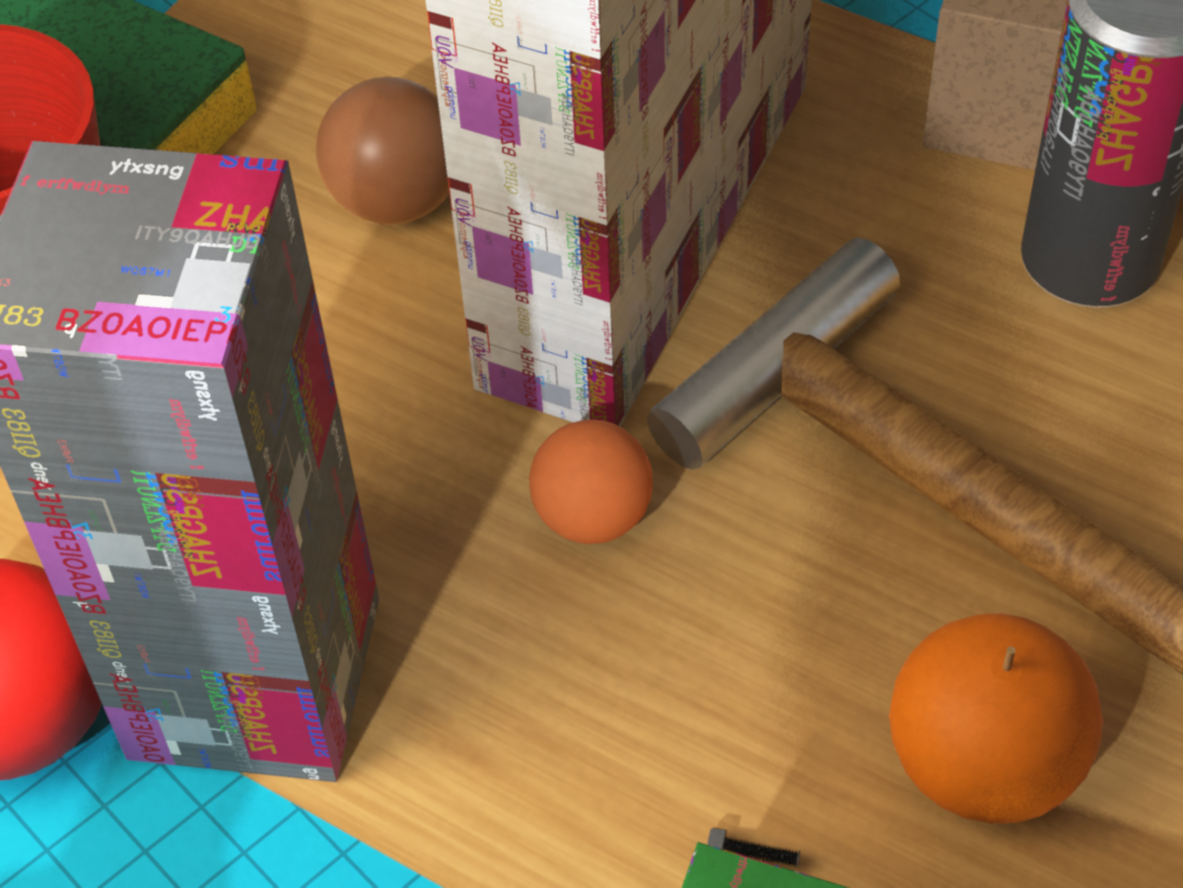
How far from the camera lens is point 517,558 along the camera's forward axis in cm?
73.7

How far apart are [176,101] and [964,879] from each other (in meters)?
0.43

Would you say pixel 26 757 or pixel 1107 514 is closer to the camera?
pixel 26 757

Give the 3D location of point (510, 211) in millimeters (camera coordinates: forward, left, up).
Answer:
(694, 27, 76)

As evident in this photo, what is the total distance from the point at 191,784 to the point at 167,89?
0.29 m

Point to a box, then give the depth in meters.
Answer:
[184, 453], 0.548 meters

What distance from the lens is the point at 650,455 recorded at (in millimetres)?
762

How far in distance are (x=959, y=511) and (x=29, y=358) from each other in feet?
1.10

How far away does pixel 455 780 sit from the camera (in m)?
0.69

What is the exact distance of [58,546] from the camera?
1.944ft

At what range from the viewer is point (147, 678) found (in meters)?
0.65

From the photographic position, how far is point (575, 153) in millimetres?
658

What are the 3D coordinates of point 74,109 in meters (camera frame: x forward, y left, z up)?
(0.754, 0.185, 0.119)

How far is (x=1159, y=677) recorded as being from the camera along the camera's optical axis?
0.70m

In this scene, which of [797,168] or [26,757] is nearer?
[26,757]

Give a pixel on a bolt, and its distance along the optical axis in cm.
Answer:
(752,850), 65.9 cm

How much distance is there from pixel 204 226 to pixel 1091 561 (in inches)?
12.67

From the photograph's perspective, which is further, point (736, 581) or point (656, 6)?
point (736, 581)

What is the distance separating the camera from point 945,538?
736 millimetres
